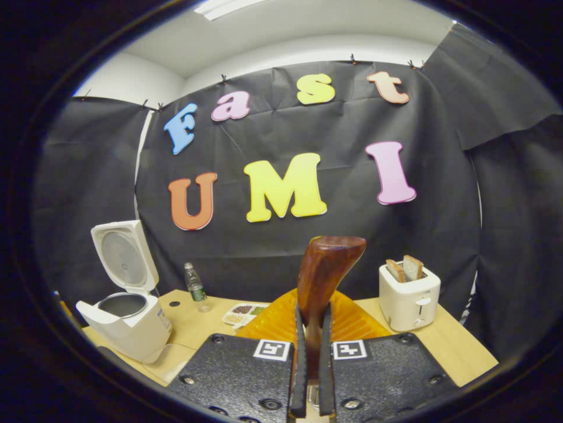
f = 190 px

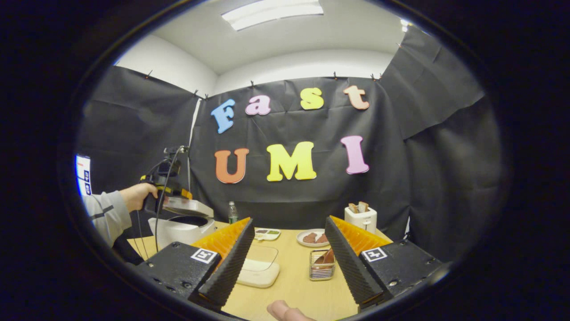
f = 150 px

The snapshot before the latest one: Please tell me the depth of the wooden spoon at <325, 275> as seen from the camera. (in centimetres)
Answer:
Maybe 8.7 cm.
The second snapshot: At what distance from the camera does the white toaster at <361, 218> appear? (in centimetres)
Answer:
Around 53.5 cm.
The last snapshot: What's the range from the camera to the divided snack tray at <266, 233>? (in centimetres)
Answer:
The divided snack tray at <266, 233> sits about 75.5 cm away.
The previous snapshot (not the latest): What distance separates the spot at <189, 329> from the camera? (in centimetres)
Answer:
The spot at <189, 329> sits about 46.2 cm away.
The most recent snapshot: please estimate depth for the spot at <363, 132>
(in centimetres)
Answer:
It's roughly 97.7 cm from the lens.
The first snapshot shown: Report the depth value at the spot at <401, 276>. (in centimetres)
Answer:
Close to 40.8 cm.
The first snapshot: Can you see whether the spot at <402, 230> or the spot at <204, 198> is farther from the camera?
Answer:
The spot at <204, 198>.
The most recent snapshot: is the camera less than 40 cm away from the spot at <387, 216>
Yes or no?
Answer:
no
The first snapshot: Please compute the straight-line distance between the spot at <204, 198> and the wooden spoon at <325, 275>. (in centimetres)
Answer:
Straight line: 88.4 cm.
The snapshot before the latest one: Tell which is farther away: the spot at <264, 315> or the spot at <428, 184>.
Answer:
The spot at <428, 184>, it's more distant.
